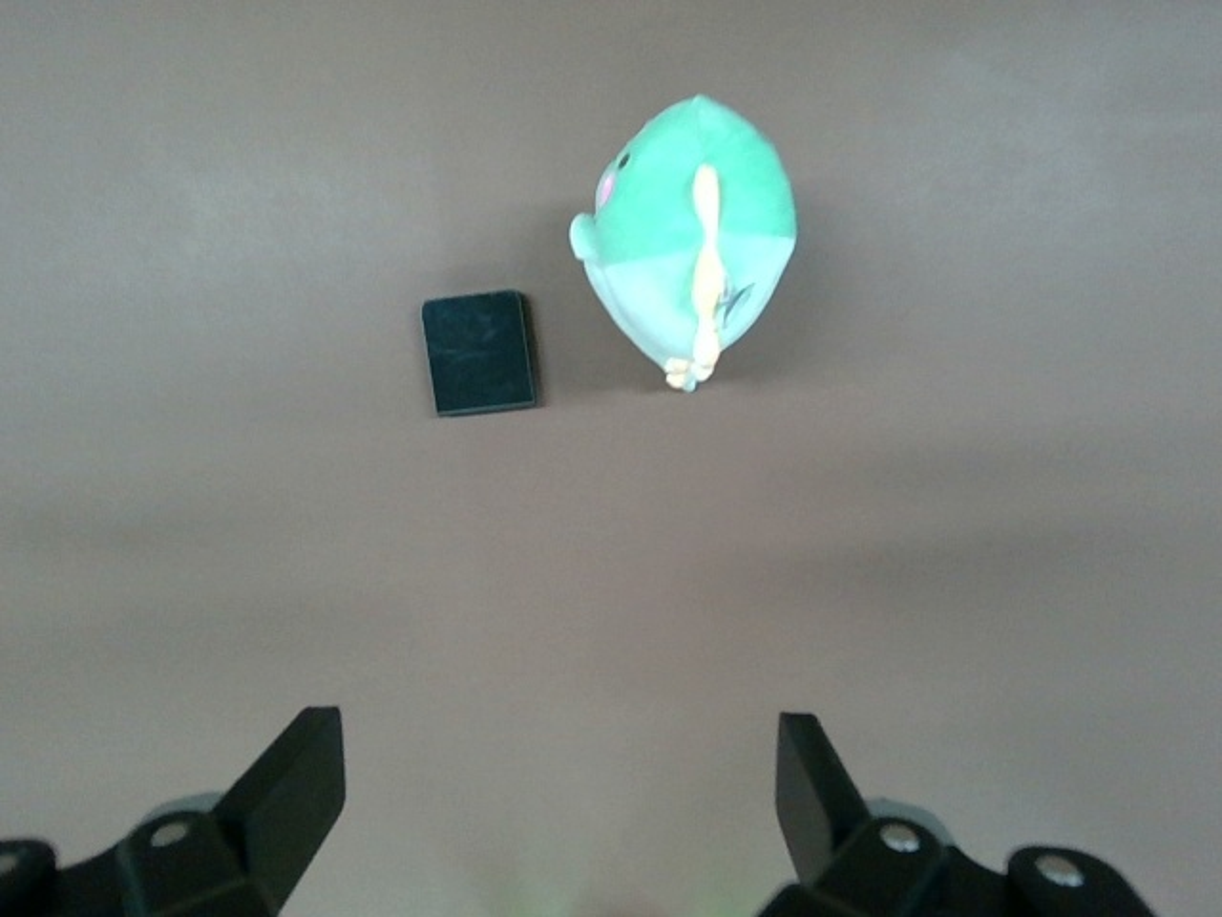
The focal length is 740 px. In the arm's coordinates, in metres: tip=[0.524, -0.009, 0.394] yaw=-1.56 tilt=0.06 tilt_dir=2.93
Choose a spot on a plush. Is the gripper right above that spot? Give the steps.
Plush: at (684, 243)
Where the gripper would land: (603, 447)
Gap right in the image ≈ 0.043 m
Gap up in the image ≈ 0.128 m
Image right, in the arm's axes = (cos(yaw), sin(yaw)) = (cos(-1.56), sin(-1.56)) = (0.011, -1.000)
Image up, in the arm's axes = (-sin(yaw), cos(yaw)) = (1.000, 0.011)
Move = gap right × image right + gap up × image up = 0.043 × (0.011, -1.000) + 0.128 × (1.000, 0.011) = (0.128, -0.042) m
New position = tip + move = (0.524, -0.009) + (0.128, -0.042) = (0.652, -0.051) m
Distance to move = √(0.128² + (-0.042)²) = 0.135 m
Lined up (within 0.02 m)? 0.135 ≥ 0.02, so no
